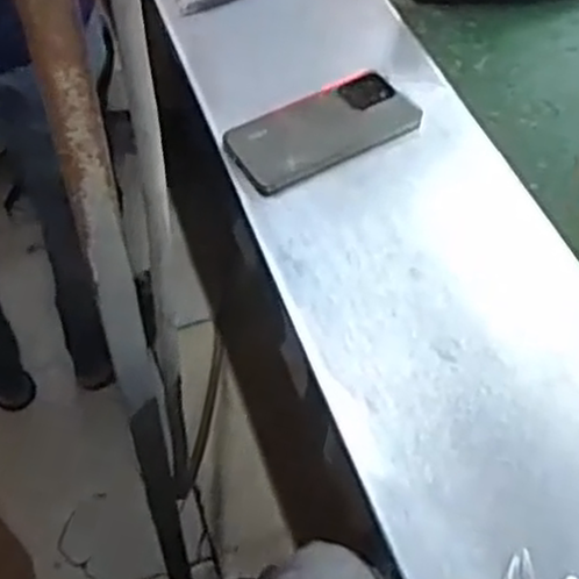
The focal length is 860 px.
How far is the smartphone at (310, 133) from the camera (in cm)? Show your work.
Edge pixels: (240, 171), (405, 95)
True size across the view ≈ 16.6 cm
Apparent size = sqrt((405 - 240)^2 + (171 - 95)^2) = 182 px
Depth = focal length * true size / apparent size = 860 * 16.6 / 182 = 78.4 cm
